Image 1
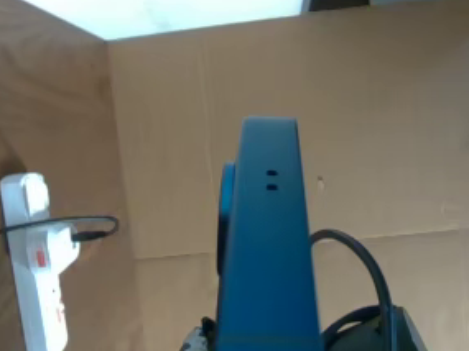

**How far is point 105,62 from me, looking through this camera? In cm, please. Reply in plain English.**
Estimated at 96.9 cm.

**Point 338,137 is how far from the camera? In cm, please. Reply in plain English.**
92.0 cm from the camera.

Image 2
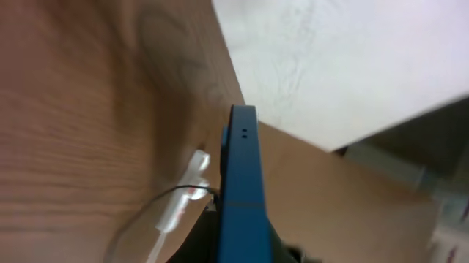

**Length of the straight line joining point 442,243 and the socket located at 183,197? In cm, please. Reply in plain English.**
302.3 cm

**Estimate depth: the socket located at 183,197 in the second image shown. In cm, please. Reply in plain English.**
55.3 cm from the camera.

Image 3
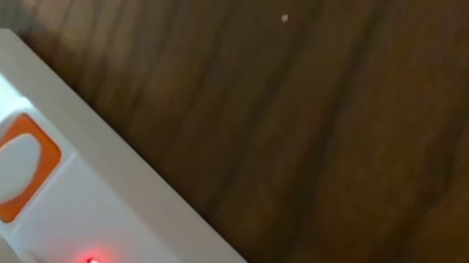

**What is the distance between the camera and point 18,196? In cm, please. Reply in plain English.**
10.7 cm.

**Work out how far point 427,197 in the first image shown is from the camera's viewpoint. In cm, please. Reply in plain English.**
Looks like 90.9 cm.

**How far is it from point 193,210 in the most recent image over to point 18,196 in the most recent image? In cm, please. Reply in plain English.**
That's roughly 3.8 cm.

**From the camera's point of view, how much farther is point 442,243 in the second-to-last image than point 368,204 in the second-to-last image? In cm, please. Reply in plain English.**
Close to 153.3 cm.

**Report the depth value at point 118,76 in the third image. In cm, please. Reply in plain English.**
12.1 cm or so.

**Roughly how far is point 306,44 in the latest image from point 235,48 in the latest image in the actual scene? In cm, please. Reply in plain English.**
Around 1.4 cm, point to point.

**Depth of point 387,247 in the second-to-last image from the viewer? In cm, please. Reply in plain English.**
It's roughly 80.4 cm from the lens.

